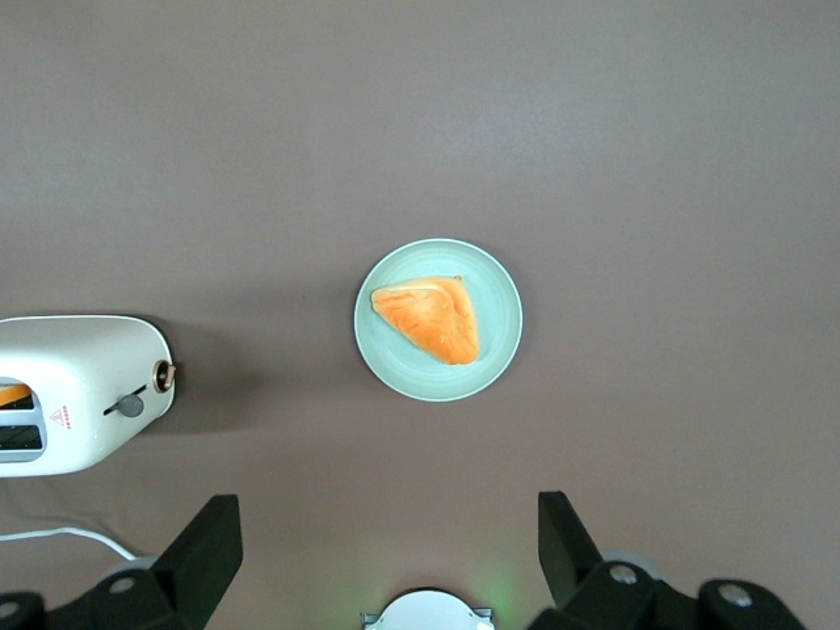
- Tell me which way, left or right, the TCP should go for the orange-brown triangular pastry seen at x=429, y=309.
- right
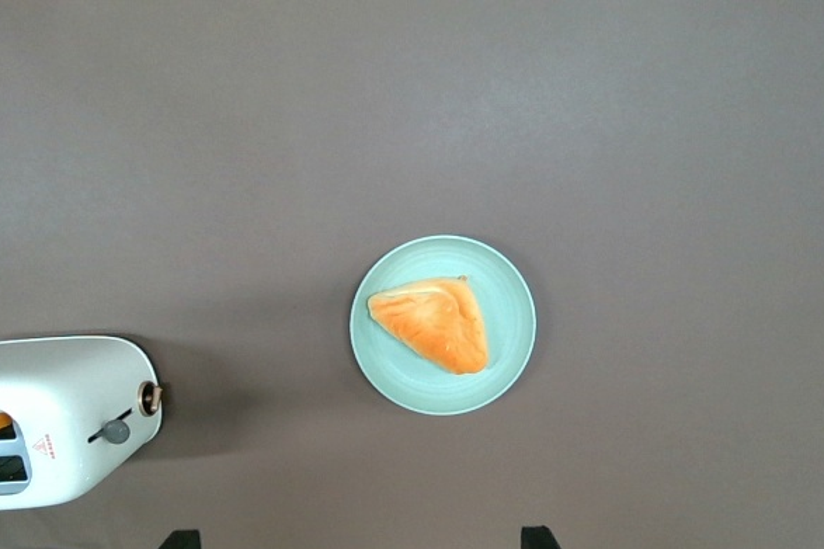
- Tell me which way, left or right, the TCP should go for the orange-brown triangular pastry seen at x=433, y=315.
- right
